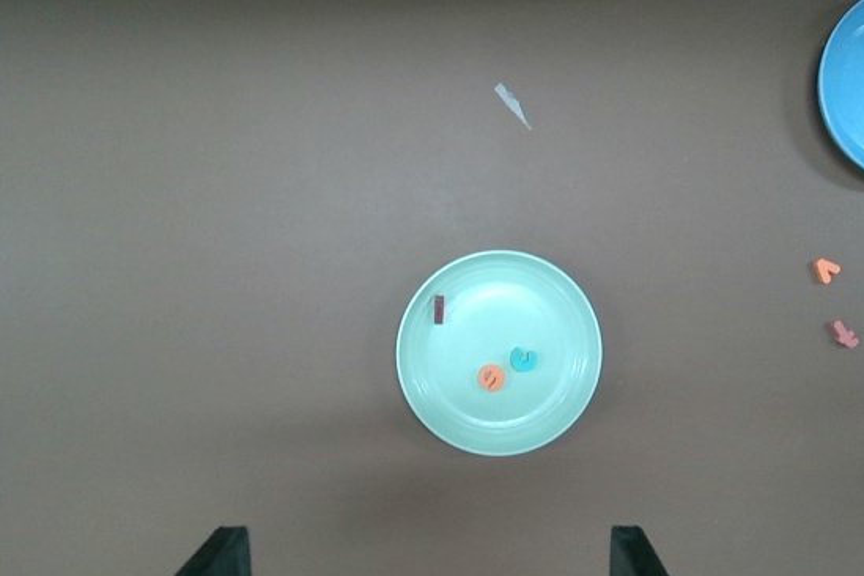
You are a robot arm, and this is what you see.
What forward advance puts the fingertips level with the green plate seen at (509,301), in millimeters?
Around 440 mm forward.
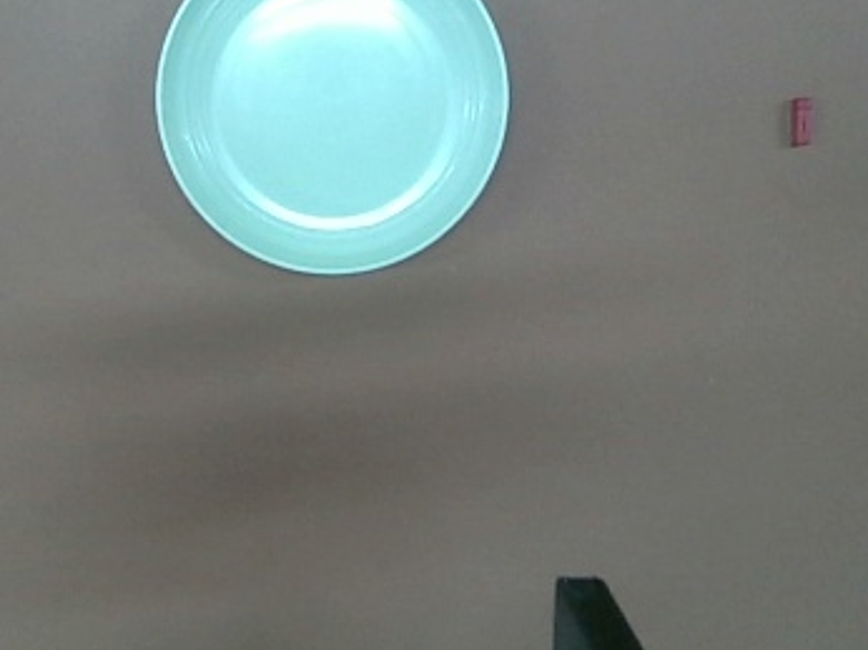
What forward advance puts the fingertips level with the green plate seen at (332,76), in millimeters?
Around 408 mm forward.
